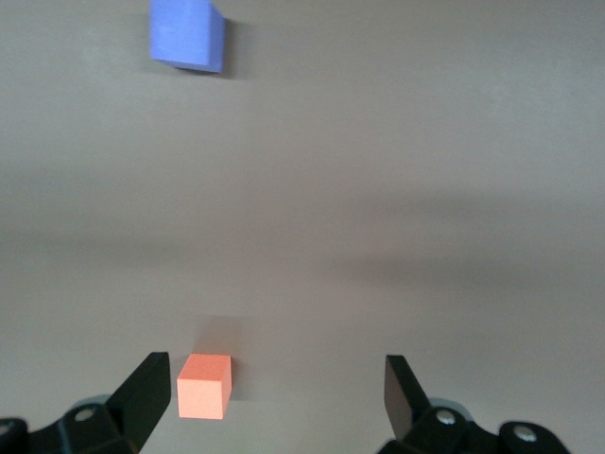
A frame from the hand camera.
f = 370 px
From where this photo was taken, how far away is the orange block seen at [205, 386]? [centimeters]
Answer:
48.8 cm
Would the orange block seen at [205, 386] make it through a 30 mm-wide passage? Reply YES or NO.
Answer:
NO
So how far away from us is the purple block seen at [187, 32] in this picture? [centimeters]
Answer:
36.5 cm
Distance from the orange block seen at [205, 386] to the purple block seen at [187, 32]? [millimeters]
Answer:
427 mm
